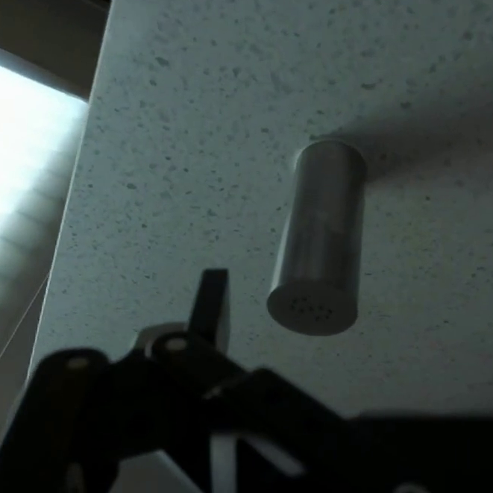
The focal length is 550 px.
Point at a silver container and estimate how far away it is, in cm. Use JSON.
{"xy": [320, 233], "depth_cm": 19.8}
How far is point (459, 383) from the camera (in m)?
0.35
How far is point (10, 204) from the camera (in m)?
0.76
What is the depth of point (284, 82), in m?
0.22
